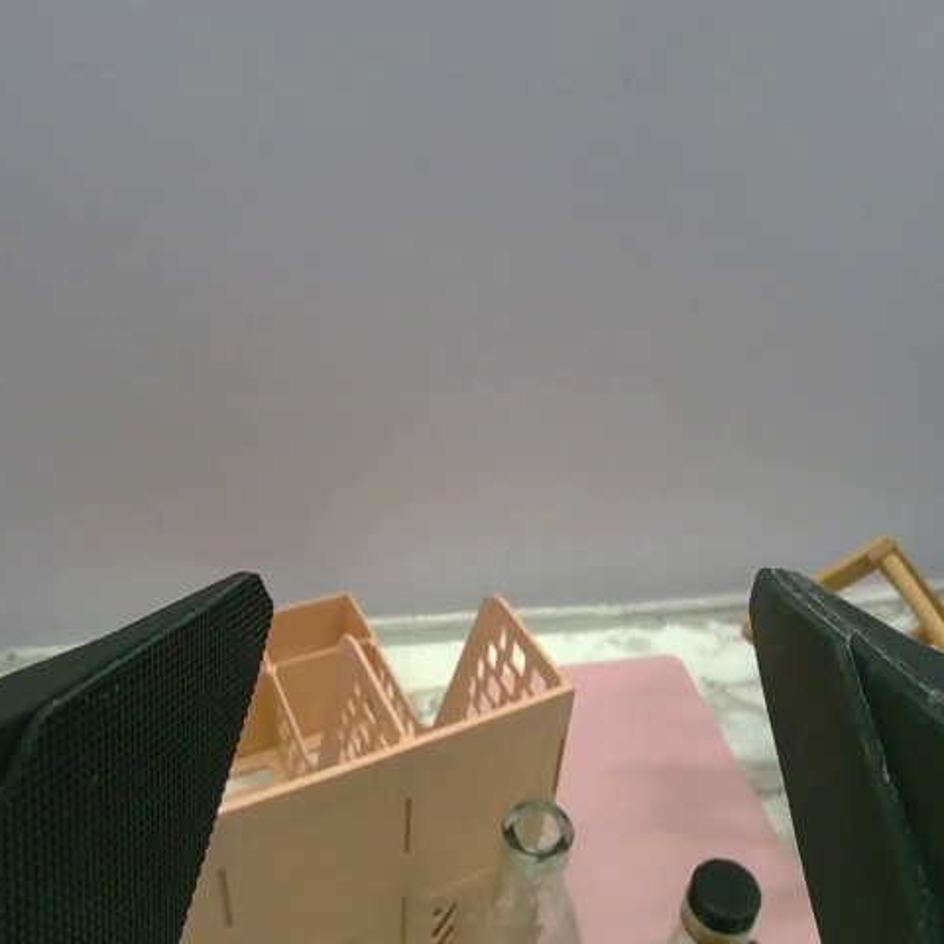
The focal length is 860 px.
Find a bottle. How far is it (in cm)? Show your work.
Location: (722, 889)
Endpoints: (683, 901), (760, 901)
Size in the image = 760 - 683 = 77 px
True size: about 3.1 cm
Depth = focal length * true size / size in the image = 860 * 3.1 / 77 = 34.6 cm
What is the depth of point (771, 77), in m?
0.620
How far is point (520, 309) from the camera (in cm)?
68.0
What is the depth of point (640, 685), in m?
0.781
